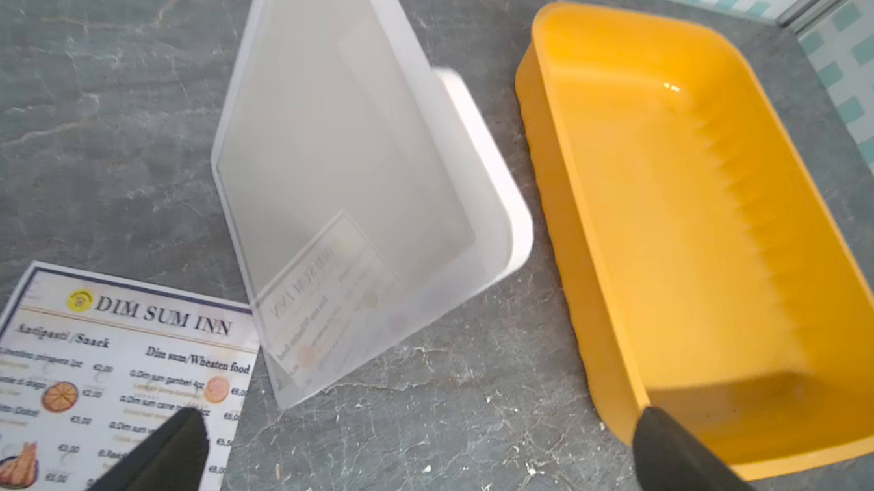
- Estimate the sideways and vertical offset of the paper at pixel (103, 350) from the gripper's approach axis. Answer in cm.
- To center the paper at pixel (103, 350) on the tool axis, the gripper moves 17.9 centimetres left and 10.4 centimetres down.
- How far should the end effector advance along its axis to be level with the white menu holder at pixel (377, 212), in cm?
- 7.0 centimetres more.
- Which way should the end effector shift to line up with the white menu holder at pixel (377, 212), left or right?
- Left for the white menu holder at pixel (377, 212).
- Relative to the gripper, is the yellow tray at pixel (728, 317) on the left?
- No
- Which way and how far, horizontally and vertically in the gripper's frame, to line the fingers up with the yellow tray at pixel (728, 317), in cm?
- The gripper should go 27.4 centimetres right and 18.1 centimetres down.
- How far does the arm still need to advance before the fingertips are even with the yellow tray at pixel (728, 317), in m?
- Close to 0.229 metres.
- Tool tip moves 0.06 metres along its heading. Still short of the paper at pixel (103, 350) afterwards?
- Yes
